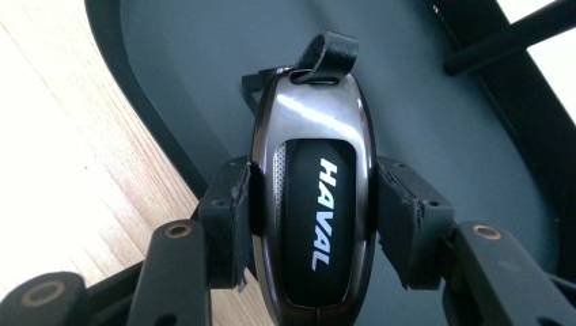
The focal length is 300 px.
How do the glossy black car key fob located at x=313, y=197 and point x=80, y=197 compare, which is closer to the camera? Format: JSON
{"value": "glossy black car key fob located at x=313, y=197"}

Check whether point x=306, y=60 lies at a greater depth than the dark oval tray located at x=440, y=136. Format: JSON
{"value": false}

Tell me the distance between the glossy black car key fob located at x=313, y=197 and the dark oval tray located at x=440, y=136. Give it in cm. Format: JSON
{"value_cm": 10.9}

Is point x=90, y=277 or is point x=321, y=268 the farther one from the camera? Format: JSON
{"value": "point x=90, y=277"}

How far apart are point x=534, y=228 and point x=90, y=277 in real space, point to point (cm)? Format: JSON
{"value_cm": 23.4}

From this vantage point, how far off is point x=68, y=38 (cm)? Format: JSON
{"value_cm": 14.0}

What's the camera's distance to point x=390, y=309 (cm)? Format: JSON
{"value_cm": 15.5}

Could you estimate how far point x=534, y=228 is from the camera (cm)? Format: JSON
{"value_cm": 16.3}

